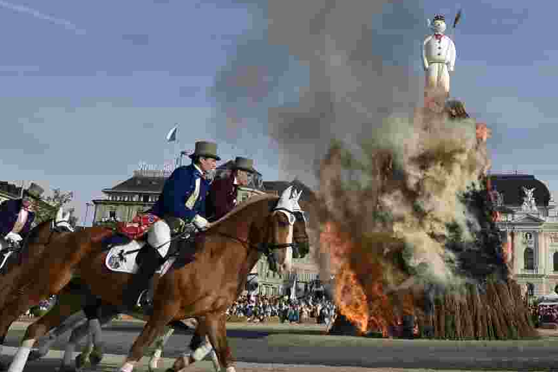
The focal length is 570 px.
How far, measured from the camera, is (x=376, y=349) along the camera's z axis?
17278mm

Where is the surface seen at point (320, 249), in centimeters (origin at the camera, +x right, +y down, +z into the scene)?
(162, 245, 2208)

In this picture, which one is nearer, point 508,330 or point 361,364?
point 361,364

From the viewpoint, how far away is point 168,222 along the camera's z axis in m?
8.49

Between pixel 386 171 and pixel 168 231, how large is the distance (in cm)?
1549

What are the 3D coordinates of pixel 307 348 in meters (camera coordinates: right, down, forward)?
(0.91, 5.13, 17.95)

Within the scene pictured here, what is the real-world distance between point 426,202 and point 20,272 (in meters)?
15.4

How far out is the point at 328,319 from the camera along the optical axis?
41.2 m

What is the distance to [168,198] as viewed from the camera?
8653 millimetres

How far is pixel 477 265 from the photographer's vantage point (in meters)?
21.9

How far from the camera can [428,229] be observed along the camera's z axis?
70.7ft

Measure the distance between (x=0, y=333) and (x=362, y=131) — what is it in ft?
53.6

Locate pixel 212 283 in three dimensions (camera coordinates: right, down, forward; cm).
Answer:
(-88, 130, 763)

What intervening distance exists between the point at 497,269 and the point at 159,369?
51.8ft

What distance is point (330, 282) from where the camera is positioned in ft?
72.3

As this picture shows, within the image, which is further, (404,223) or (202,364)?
(404,223)

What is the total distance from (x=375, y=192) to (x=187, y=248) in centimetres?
1533

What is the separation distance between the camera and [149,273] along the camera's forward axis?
322 inches

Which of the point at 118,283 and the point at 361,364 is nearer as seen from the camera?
the point at 118,283

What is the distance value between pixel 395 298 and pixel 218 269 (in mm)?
14280

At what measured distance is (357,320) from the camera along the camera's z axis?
21.7m

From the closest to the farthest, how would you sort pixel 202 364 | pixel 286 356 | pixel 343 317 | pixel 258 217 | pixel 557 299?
pixel 258 217
pixel 202 364
pixel 286 356
pixel 343 317
pixel 557 299

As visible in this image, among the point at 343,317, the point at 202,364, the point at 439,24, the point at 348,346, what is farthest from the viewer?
the point at 439,24
